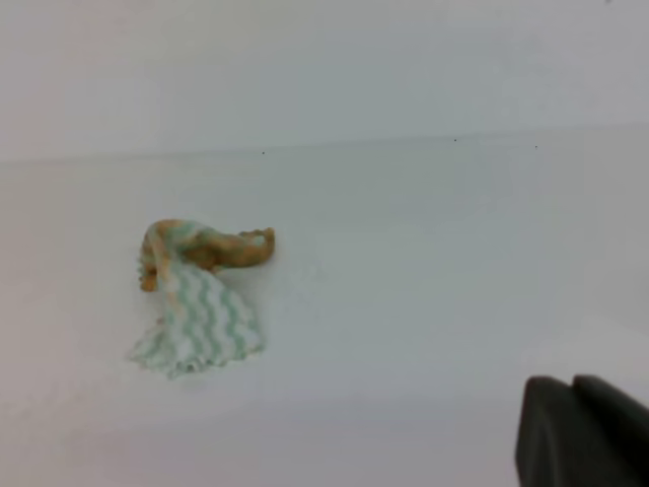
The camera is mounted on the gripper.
Estimate depth: the spot at (35, 140). No need to be exact. 60 cm
Compute the depth of the spot at (111, 461) in camera coordinates. No need to be exact. 32 cm
At what distance from the camera does the spot at (70, 261) appear? No need to be exact. 47 cm
Find the distance between the spot at (70, 261) and the spot at (341, 455). No need to be exact. 27 cm
